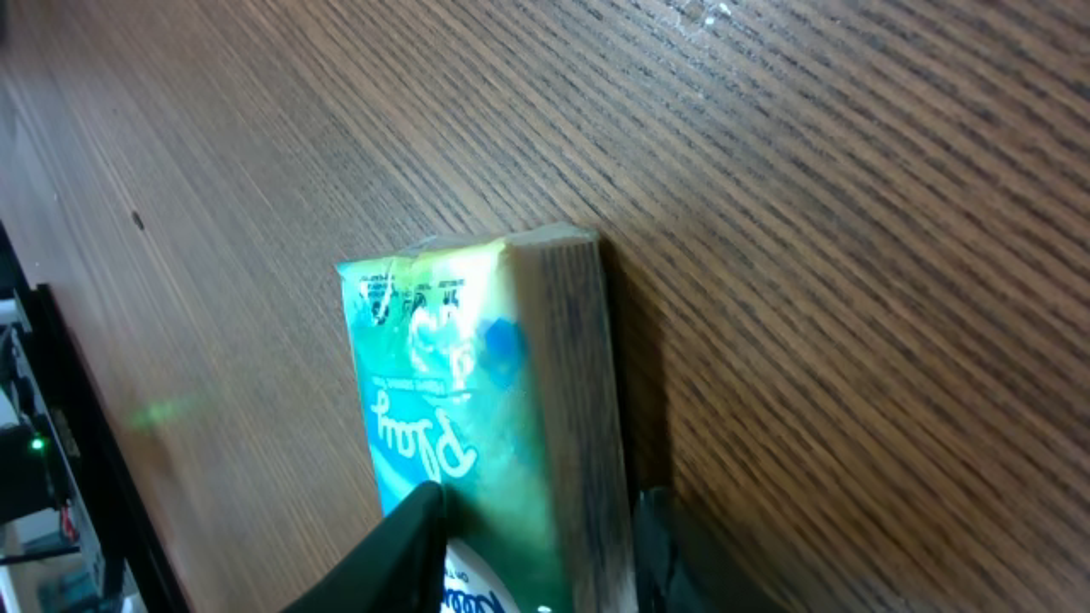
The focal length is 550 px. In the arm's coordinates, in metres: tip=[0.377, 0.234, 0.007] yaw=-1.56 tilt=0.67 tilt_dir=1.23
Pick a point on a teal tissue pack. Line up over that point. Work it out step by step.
Teal tissue pack: at (474, 314)
Spot straight below the gripper: (538, 508)
Offset right in the picture ≈ -0.004 m
Offset up in the picture ≈ 0.036 m
Picture right, in the arm's axes = (cos(yaw), sin(yaw)) = (cos(-1.56), sin(-1.56)) = (0.011, -1.000)
Picture up, in the arm's axes = (-sin(yaw), cos(yaw)) = (1.000, 0.011)
Move = offset right × picture right + offset up × picture up = -0.004 × (0.011, -1.000) + 0.036 × (1.000, 0.011) = (0.036, 0.004) m
New position = tip + move = (0.377, 0.234) + (0.036, 0.004) = (0.413, 0.238) m
Distance to move = √(0.036² + 0.004²) = 0.036 m
Lined up already (within 0.02 m)? 0.036 ≥ 0.02, so no
